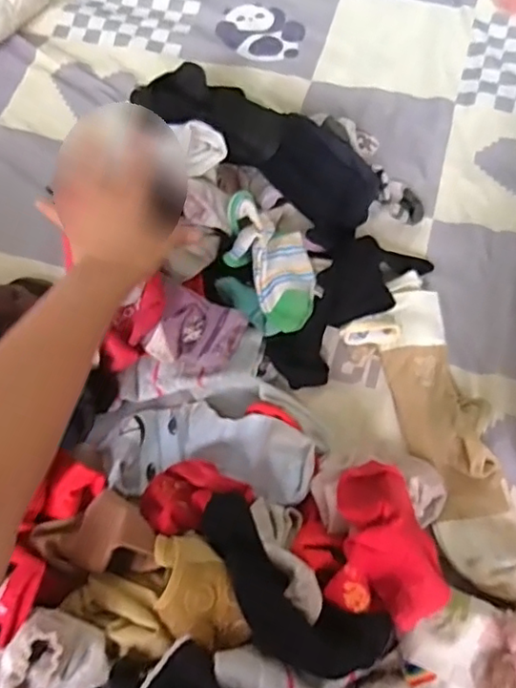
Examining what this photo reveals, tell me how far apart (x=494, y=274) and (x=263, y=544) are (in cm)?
37.7

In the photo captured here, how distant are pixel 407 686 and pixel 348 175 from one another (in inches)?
18.11

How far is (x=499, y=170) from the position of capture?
680 mm

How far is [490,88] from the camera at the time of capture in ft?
2.38

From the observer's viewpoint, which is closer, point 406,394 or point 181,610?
point 181,610

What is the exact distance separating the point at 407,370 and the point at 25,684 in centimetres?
40.0

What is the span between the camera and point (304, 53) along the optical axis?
0.78m

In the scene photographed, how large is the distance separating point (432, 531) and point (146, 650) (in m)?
0.25

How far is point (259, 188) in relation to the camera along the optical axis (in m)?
0.68

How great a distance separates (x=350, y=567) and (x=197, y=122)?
0.45 m

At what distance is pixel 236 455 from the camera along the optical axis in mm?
548

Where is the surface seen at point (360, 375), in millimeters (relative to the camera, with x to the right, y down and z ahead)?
(104, 31, 595)

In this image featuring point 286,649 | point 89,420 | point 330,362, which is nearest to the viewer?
point 286,649

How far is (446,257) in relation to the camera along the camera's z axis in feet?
2.13

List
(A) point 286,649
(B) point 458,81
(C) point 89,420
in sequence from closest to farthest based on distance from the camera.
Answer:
(A) point 286,649 < (C) point 89,420 < (B) point 458,81

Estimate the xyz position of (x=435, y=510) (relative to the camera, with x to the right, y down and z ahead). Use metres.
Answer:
(0.152, 0.142, 0.506)

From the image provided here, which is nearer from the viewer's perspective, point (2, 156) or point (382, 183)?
point (382, 183)

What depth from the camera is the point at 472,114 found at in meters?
0.71

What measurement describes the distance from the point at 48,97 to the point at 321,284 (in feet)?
1.57

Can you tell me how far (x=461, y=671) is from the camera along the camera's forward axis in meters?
0.44

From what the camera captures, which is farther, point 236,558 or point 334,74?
point 334,74

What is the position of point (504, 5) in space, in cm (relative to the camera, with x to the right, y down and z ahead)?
(33.6, -46.2, 77.7)

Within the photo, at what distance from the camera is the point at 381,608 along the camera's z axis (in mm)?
440
